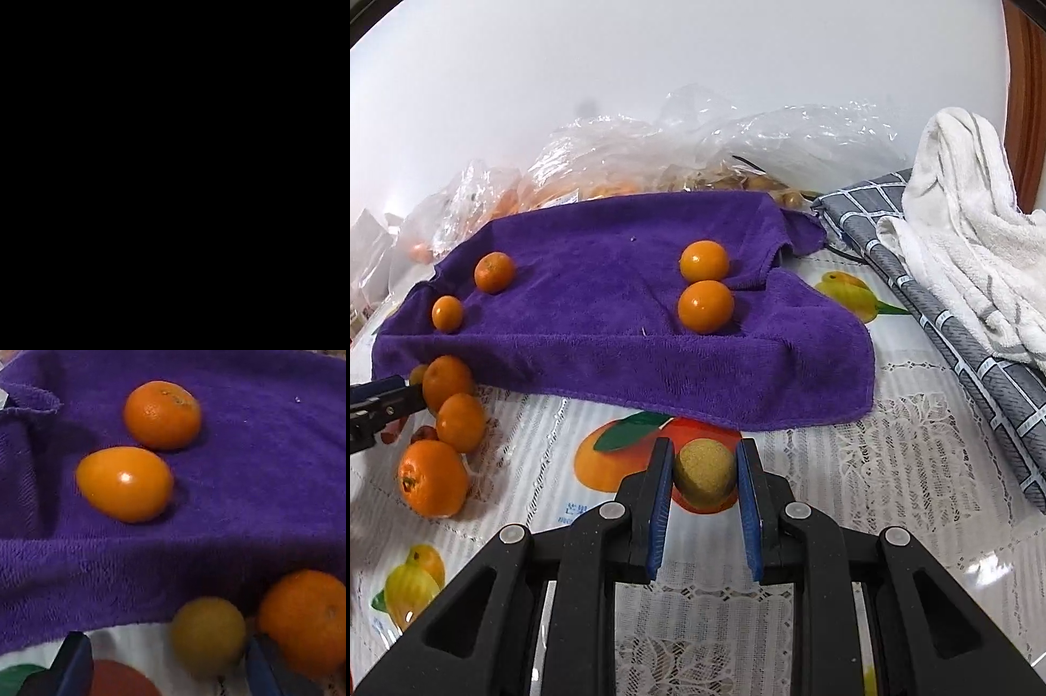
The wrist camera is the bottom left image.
[request] Would a 10 centimeters slot accommodate the smooth oval fruit seen at (125,484) widthwise? (Y/N)
[reply] Y
[request] Distance from the large orange mandarin seen at (309,620) to the greenish-yellow round fruit seen at (209,636), in centimeters?
[reply] 3.4 centimeters
[request] The greenish-yellow round fruit seen at (209,636) — how wide is it in reality, in centimeters?
[reply] 2.6 centimeters
[request] Give me the depth of the large orange mandarin seen at (309,620). I need it in centimeters.
[reply] 11.2 centimeters
[request] Please identify which of the greenish-yellow round fruit seen at (209,636) and the purple terry towel seen at (235,522) is nearest the camera.
[reply] the greenish-yellow round fruit
[request] how far is it the purple terry towel seen at (235,522) to the smooth oval fruit seen at (125,484)
I need it in centimeters.
[reply] 5.7 centimeters
